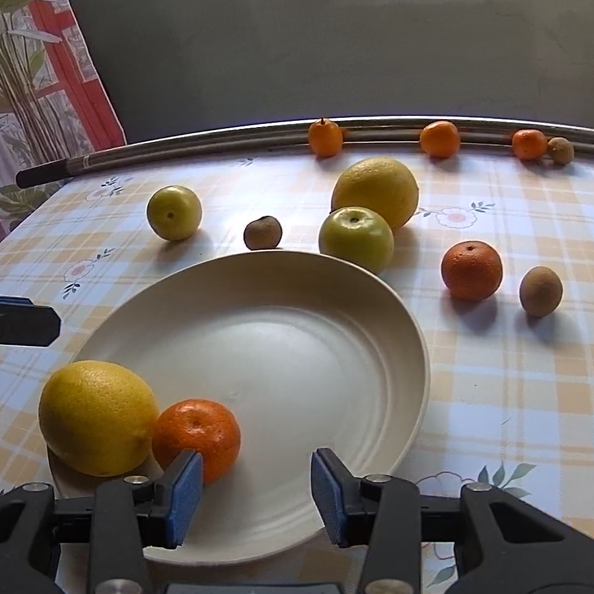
Prompt: In standard image pixel coordinates, would the check x(the green apple at pixel [356, 239]) < x(the metal pole at pixel [195, 145]) pass?
Options: yes | no
Response: no

Prompt: If a vertical line swept across the image from right to left, which would it hit last: the large yellow citrus at pixel [375, 193] or the yellow-green round fruit at pixel [174, 213]?
Options: the large yellow citrus | the yellow-green round fruit
Response: the yellow-green round fruit

Prompt: Would `dist(the yellow-green round fruit at pixel [174, 213]) < dist(the mandarin at pixel [198, 435])` evaluate to true, with dist measured from the camera?
Options: yes | no
Response: no

Prompt: After trading the spots of the mandarin at pixel [198, 435] and the lemon at pixel [96, 417], which way would the lemon at pixel [96, 417] have moved in the picture, left or right?
Options: right | left
Response: right

Prompt: Scanning the photo from top to bottom, which of the large yellow citrus at pixel [375, 193] or the lemon at pixel [96, 417] would you reach first?
Options: the large yellow citrus | the lemon
Response: the large yellow citrus

